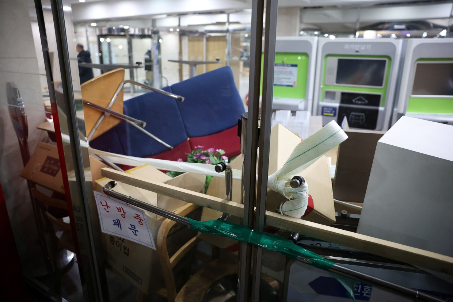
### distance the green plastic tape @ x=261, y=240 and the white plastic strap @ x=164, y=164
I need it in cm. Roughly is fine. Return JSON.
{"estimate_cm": 65}

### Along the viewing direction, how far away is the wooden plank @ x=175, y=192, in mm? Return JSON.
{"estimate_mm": 1469}

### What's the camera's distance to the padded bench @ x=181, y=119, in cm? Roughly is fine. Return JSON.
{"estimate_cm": 299}

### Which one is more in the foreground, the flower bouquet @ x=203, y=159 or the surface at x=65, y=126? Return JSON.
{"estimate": "surface at x=65, y=126"}

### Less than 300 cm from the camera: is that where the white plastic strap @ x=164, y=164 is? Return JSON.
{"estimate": true}

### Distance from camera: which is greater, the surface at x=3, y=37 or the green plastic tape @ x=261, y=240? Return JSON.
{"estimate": "surface at x=3, y=37"}

